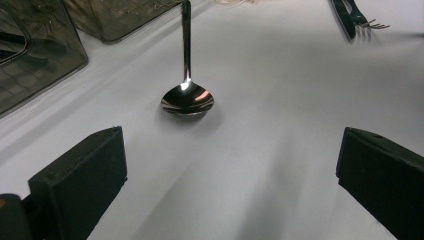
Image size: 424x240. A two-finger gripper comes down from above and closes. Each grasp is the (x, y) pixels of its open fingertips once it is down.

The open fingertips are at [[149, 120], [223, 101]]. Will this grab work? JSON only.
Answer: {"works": true}

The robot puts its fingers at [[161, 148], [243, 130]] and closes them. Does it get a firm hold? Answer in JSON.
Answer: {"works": false, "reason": "slips"}

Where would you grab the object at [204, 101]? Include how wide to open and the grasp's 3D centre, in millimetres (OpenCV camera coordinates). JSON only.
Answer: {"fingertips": [[146, 105], [227, 103]], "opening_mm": 58, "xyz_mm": [-18, -12, 158]}

